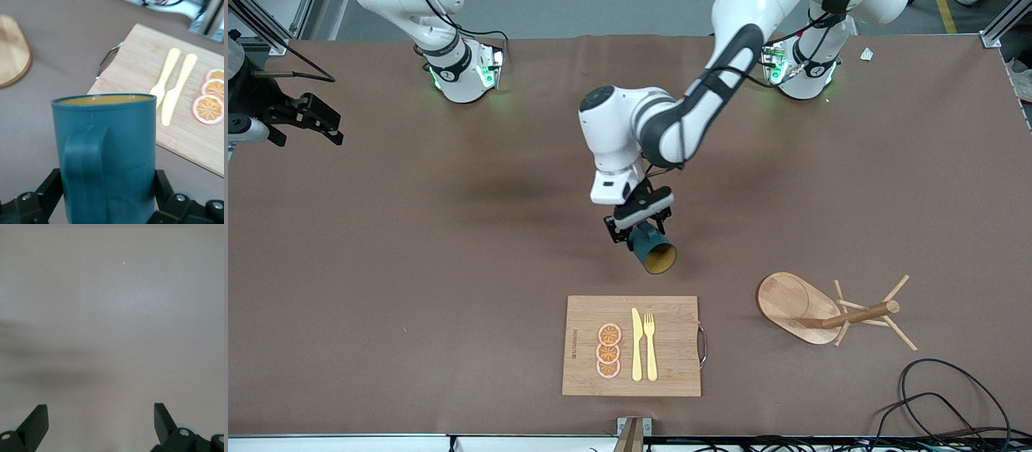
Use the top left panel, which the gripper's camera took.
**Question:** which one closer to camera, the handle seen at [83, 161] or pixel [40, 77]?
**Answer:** the handle seen at [83, 161]

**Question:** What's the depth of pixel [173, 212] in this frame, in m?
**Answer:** I'd say 0.091 meters.

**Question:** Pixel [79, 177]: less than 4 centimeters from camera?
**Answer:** No.

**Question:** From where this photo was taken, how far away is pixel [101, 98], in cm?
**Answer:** Close to 16.2 centimeters.

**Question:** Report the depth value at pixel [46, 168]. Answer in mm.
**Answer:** The depth is 319 millimeters.

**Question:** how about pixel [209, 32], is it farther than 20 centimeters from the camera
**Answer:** Yes.

